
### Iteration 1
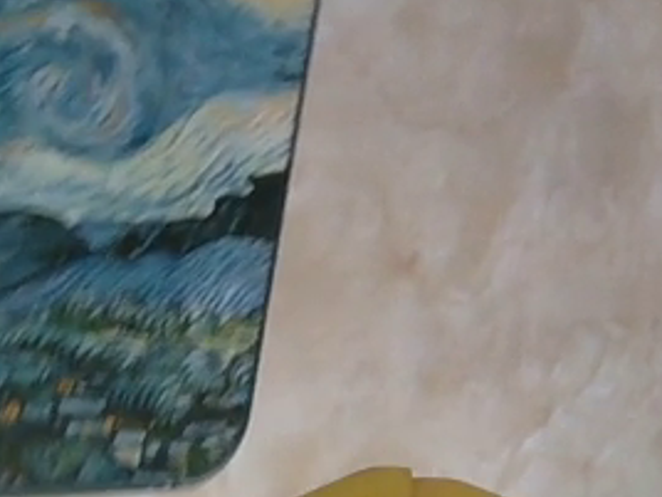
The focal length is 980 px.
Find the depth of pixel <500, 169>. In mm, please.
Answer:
387 millimetres

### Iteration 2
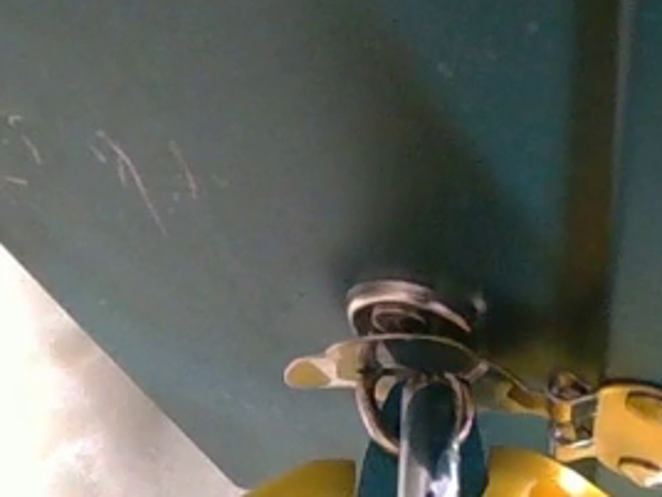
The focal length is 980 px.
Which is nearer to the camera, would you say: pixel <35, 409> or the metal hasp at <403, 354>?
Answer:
The metal hasp at <403, 354>
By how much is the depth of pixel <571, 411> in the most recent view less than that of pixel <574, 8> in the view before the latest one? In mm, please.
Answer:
328 millimetres
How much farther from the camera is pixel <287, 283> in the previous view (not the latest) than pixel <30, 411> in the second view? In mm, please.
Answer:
164 millimetres

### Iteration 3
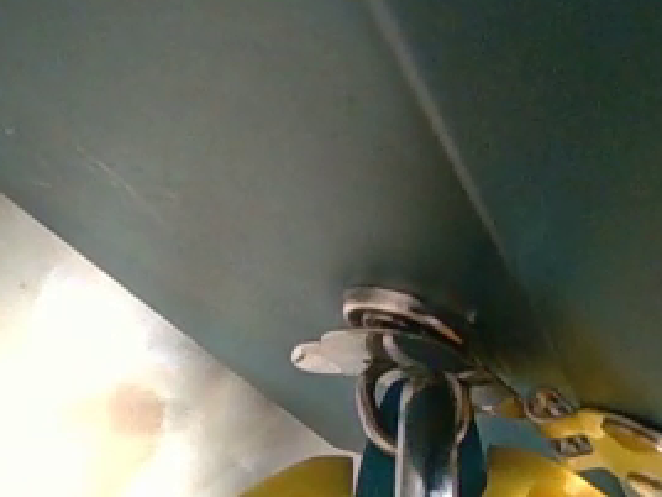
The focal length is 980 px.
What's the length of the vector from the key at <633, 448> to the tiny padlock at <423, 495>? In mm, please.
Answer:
25 millimetres
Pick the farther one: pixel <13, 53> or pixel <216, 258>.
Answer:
Pixel <216, 258>
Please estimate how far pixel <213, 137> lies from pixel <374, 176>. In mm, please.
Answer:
13 millimetres

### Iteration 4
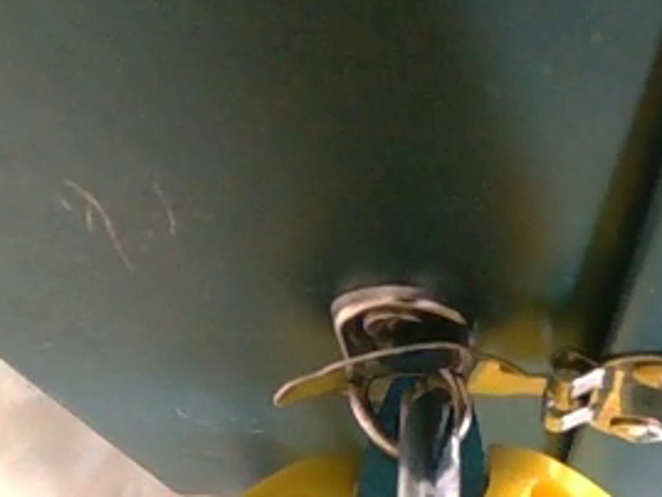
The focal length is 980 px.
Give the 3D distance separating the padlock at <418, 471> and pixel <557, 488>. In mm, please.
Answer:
15 millimetres
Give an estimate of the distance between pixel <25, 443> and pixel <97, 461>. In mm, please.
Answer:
33 millimetres
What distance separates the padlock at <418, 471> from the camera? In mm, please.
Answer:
75 millimetres

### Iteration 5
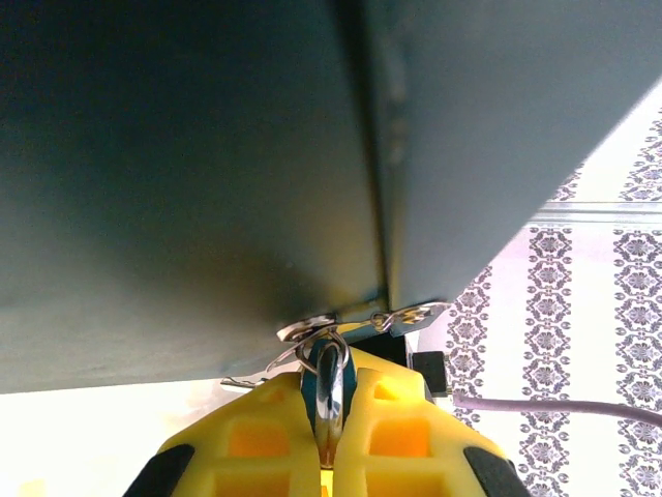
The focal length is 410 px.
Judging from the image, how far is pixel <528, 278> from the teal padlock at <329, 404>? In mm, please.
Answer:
774 millimetres
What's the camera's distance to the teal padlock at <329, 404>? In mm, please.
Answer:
74 millimetres
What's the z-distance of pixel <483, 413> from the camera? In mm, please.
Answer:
692 millimetres

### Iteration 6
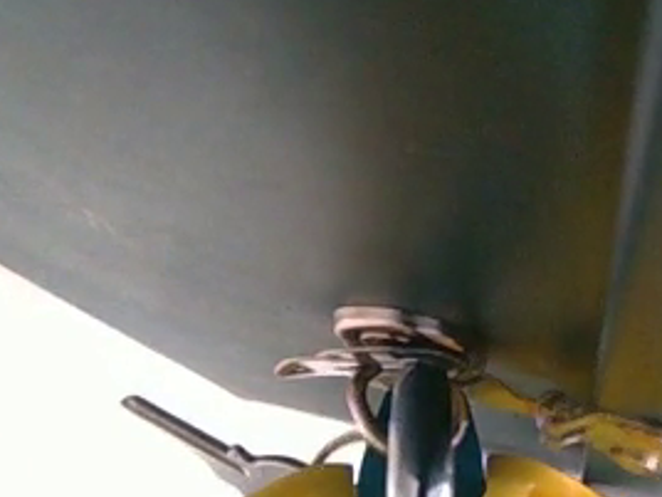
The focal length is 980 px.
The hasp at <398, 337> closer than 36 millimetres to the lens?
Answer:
No
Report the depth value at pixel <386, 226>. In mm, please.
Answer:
66 millimetres
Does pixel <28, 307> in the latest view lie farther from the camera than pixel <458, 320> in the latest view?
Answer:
Yes
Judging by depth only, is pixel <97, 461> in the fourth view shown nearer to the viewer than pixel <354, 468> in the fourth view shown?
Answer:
No
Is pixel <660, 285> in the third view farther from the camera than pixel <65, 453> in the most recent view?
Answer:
No
